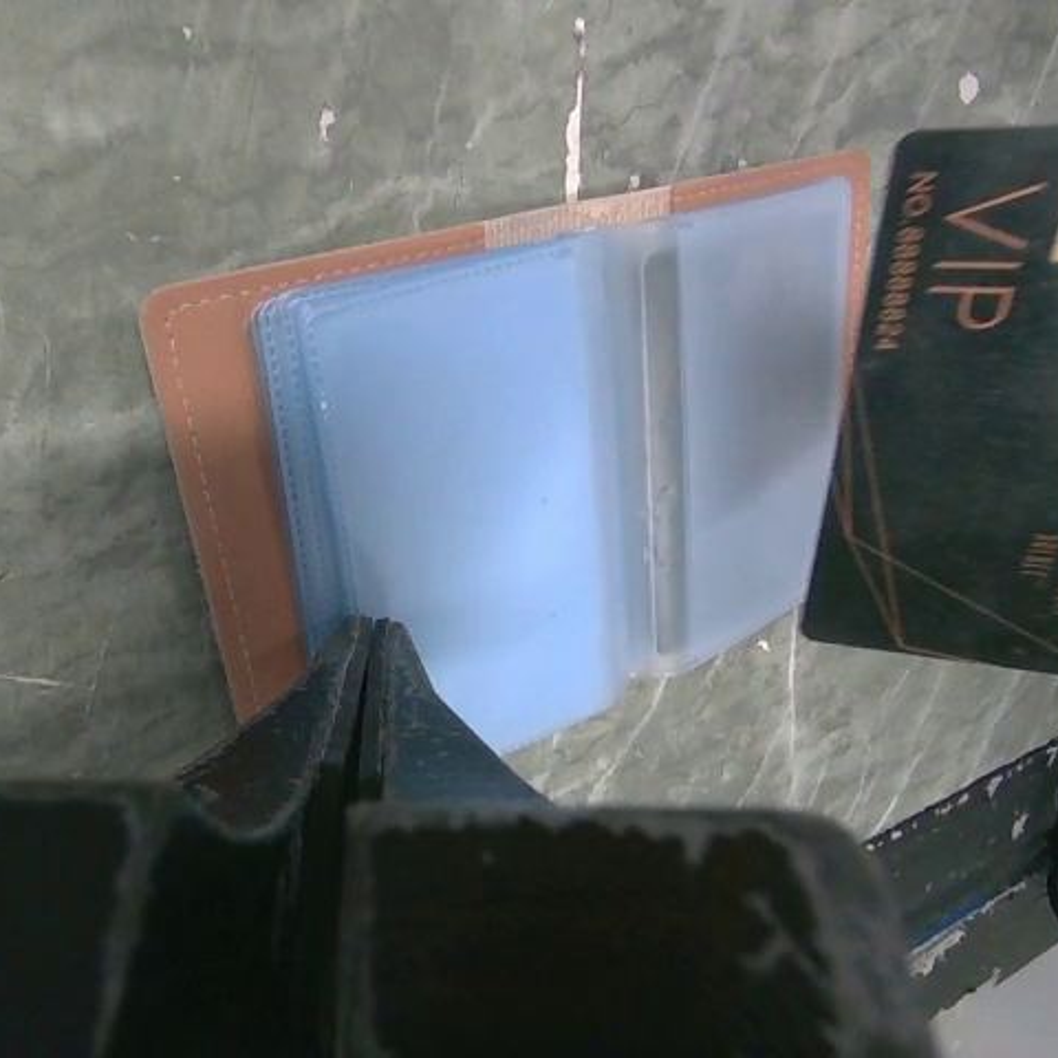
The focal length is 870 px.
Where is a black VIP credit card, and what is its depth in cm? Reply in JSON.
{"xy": [973, 508], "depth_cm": 13.7}
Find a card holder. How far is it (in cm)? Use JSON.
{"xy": [556, 450], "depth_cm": 15.4}
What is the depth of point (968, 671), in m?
0.285
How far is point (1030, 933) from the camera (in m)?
0.378
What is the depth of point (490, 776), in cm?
8.2
